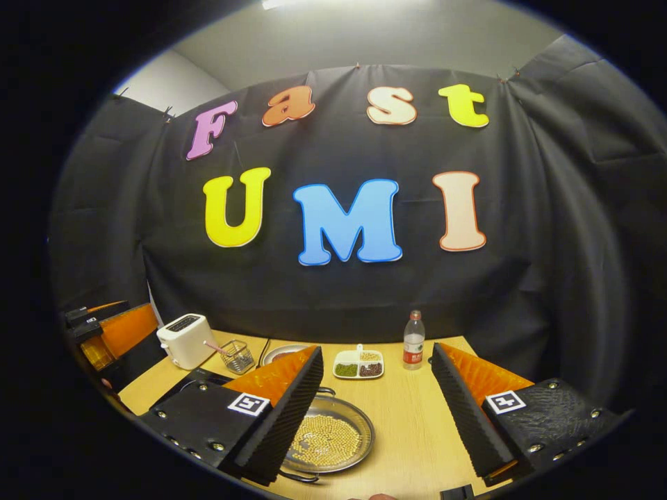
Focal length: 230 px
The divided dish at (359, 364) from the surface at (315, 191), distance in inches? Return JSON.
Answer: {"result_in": 26.0}
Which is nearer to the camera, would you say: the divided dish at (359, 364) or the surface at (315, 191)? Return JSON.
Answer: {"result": "divided dish at (359, 364)"}
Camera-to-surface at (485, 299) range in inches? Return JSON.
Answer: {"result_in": 25.3}
